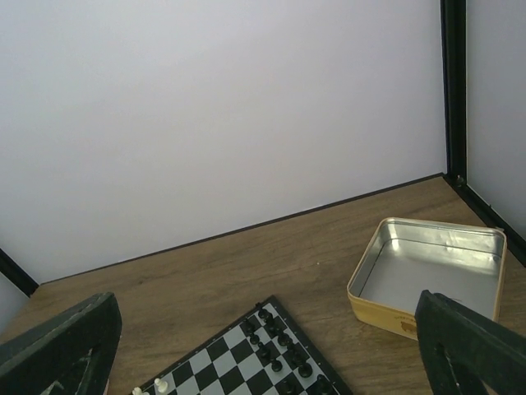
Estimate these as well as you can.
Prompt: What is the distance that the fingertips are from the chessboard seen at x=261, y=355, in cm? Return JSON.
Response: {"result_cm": 43.1}

